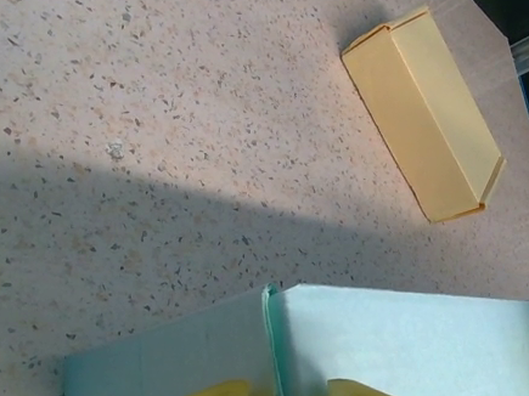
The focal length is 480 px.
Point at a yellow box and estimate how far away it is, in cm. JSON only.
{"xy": [427, 113], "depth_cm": 33.7}
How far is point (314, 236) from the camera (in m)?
0.269
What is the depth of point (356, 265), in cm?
29.1
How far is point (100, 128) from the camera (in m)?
0.192
